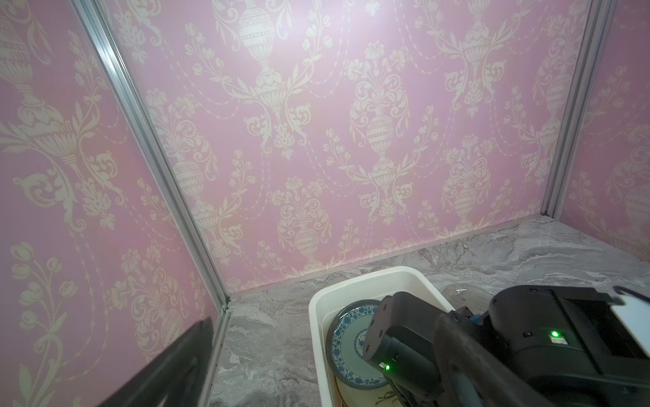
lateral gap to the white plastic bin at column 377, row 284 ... Right: 4.7 inches
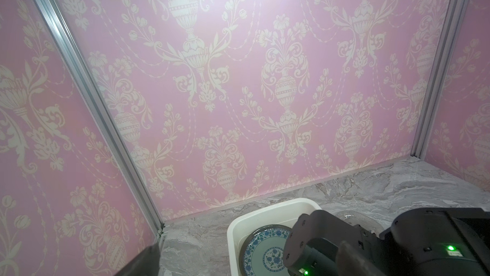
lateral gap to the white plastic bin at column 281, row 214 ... Right: 3.6 inches
